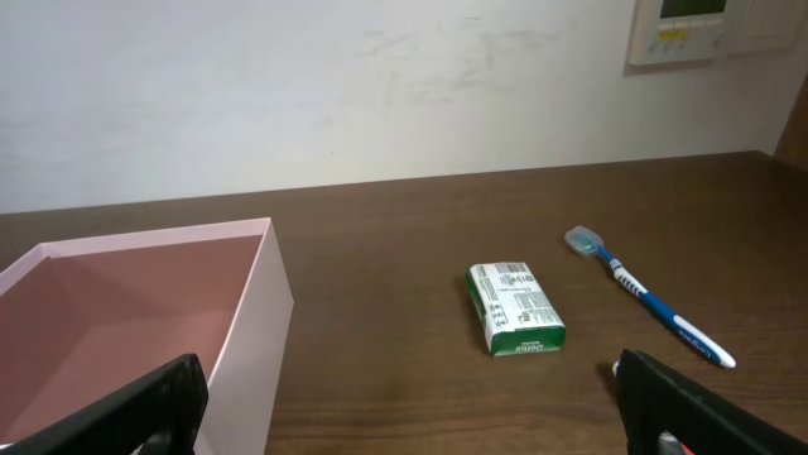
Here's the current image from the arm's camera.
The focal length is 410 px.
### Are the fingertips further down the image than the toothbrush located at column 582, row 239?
yes

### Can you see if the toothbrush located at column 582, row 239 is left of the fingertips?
no

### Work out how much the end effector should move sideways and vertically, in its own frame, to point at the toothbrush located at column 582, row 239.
right: 7.4 inches, then down: 4.6 inches

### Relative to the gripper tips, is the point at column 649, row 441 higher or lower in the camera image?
lower

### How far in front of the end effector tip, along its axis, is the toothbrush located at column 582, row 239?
about 12.2 inches

